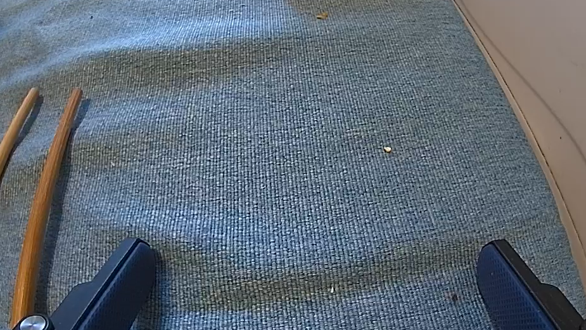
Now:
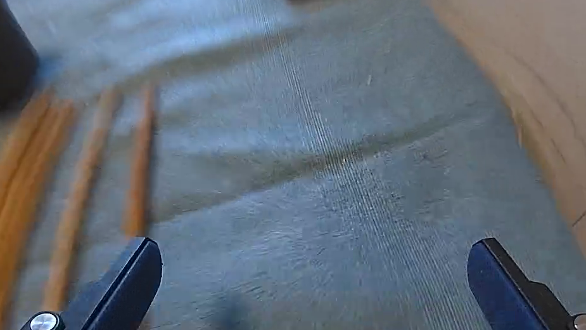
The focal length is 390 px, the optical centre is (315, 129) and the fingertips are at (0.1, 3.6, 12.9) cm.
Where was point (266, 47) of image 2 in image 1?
[244, 65]
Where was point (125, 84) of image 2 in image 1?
[48, 81]
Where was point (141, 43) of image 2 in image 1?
[86, 26]
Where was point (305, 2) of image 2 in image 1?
[310, 3]
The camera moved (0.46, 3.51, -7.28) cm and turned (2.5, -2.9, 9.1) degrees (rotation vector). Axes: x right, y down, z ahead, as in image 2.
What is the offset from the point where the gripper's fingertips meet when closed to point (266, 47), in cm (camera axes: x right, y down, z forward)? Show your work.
Same point in image 1: (244, 65)
Lens distortion: small
Corrected for the turn = (244, 65) rotated by (-2.5, 2.9, -9.1) degrees = (257, 93)
Shift in y = 93 − 47 = 46 px
Pixels from centre = 93 − 129 = -36 px
Depth = (focal length × move down − pixels from centre × move ahead) / shift = (390 × 3.51 − (-36) × (-7.28)) / 46 = (1368.9 − 262.08) / 46 = 1106.82 / 46 = 24.1 cm
Right of the camera ≈ -3.1 cm
Down from the camera ≈ -5.2 cm
Offset = (right, down, depth) − fingertips = (-3.1, -5.2, 24.1) − (0.1, 3.6, 12.9) = (-3.2, -8.8, 11.2) cm
Is that point where the fingertips would close? no
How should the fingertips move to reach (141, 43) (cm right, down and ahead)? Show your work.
Same point in image 1: (86, 26)
Lens distortion: too large to triangulate
Depth ≈ 26.4 cm
Right of the camera ≈ -12.9 cm
Down from the camera ≈ -6.4 cm
Offset = (right, down, depth) − fingertips = (-12.9, -6.4, 26.4) − (0.1, 3.6, 12.9) = (-13.0, -10.0, 13.5) cm
Is that point where the fingertips would close? no
